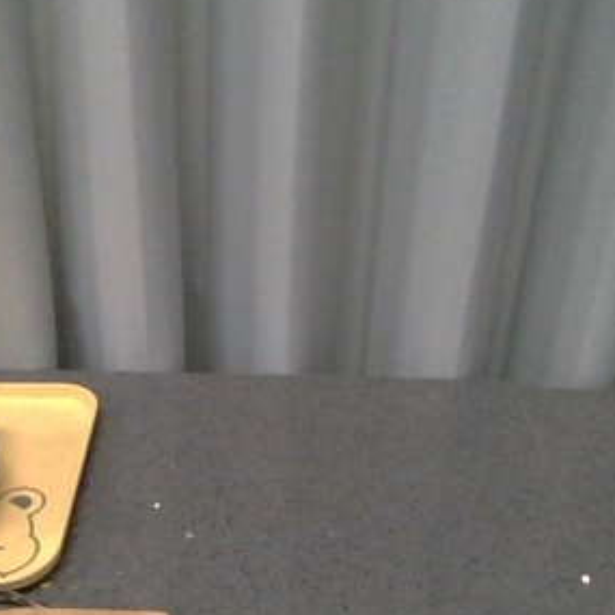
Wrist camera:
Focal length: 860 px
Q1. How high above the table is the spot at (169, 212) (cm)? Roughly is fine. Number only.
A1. 14

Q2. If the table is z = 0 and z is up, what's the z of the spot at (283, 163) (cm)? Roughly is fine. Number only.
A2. 18

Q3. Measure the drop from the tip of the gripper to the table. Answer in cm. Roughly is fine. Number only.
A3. 28

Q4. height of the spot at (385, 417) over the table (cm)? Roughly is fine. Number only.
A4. 0

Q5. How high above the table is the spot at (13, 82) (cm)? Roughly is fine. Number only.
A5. 24

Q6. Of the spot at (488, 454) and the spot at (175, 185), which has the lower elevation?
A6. spot at (488, 454)

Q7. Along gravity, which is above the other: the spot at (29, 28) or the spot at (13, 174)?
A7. spot at (29, 28)

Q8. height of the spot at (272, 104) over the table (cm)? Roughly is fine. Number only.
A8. 22

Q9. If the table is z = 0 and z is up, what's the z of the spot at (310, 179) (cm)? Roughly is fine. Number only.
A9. 17

